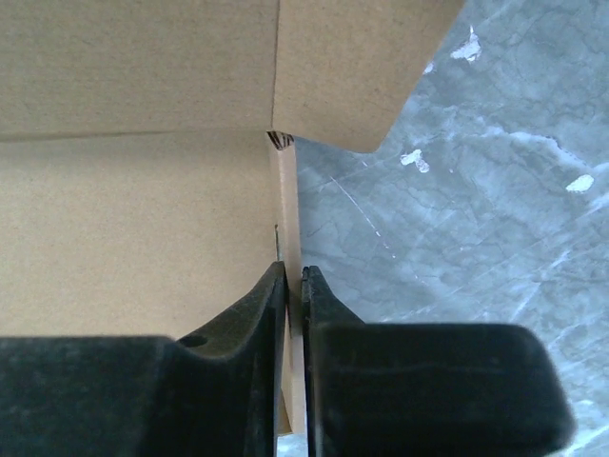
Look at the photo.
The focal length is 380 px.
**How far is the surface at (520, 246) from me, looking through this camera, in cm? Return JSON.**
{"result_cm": 16.6}

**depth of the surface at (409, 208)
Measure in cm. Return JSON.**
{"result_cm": 15.3}

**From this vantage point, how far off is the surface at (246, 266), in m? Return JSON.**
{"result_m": 0.157}

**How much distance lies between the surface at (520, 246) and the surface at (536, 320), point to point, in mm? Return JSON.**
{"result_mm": 48}

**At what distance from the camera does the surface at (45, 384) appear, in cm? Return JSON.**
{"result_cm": 3.2}

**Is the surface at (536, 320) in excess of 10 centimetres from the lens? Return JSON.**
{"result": true}

